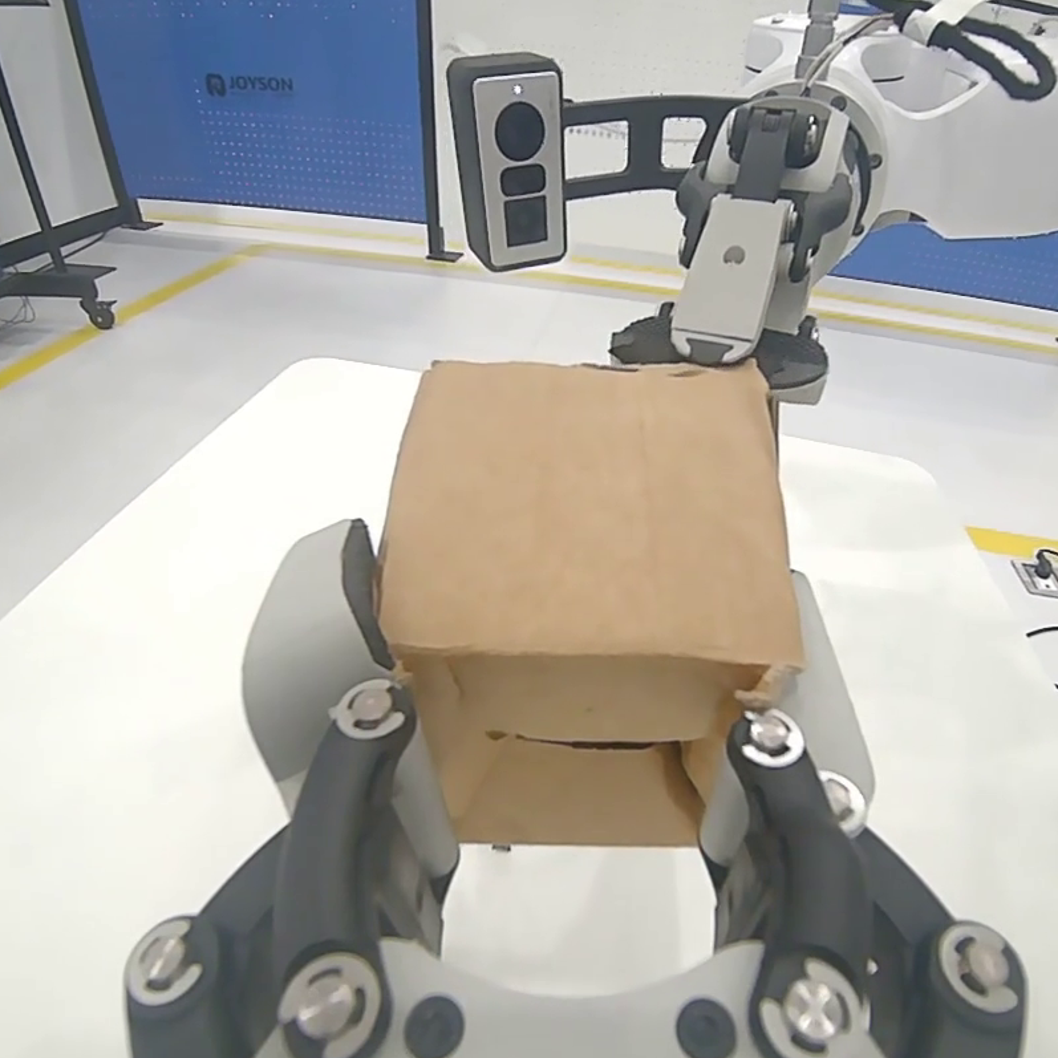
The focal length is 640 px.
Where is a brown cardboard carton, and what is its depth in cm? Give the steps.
Pixel: (588, 598)
Edge pixels: (380, 601), (795, 607)
Size in the image = sqrt((795 - 380)^2 + (607 - 601)^2) = 415 px
Actual size ≈ 6.5 cm
Distance = focal length * actual size / size in the image = 640 * 6.5 / 415 = 10.0 cm
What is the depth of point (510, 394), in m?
0.13
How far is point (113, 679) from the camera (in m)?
0.30
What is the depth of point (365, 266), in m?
2.72
